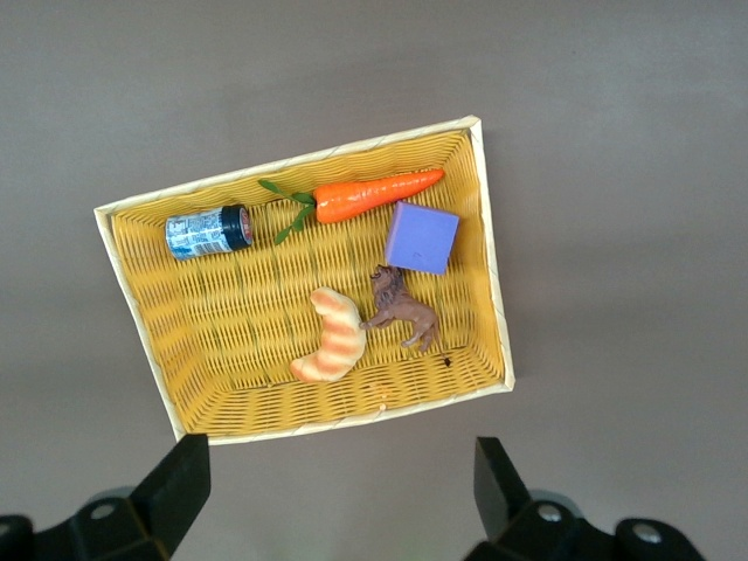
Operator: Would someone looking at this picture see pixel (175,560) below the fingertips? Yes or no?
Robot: yes
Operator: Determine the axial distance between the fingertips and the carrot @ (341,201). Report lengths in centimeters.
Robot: 32.4 centimeters
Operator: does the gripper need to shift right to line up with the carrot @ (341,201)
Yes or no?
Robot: no
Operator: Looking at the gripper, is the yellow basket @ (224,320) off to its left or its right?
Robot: left
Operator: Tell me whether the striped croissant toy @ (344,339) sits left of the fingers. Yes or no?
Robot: yes
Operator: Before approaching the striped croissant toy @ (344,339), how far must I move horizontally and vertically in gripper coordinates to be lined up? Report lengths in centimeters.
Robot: left by 2.3 centimeters, then down by 4.5 centimeters
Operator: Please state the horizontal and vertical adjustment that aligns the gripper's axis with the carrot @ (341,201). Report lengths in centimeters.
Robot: left by 2.3 centimeters, then up by 10.7 centimeters
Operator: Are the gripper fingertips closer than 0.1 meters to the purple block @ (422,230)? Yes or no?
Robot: no
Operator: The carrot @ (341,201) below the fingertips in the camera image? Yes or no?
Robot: no
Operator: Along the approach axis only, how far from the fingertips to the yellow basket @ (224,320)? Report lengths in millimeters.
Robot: 377 millimeters
